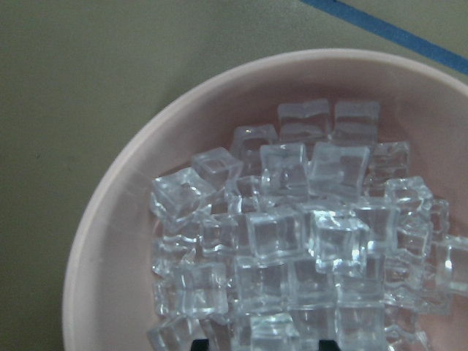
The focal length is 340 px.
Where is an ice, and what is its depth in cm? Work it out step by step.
Pixel: (337, 171)
Opposite edges: (311, 163), (363, 175)
Apparent size = sqrt((363 - 311)**2 + (175 - 163)**2) = 53 px
Actual size ~ 2.5 cm
Depth = focal length * actual size / apparent size = 340 * 2.5 / 53 = 16.0 cm
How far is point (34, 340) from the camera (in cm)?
21.9
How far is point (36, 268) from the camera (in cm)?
21.7
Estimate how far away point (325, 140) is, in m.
0.161
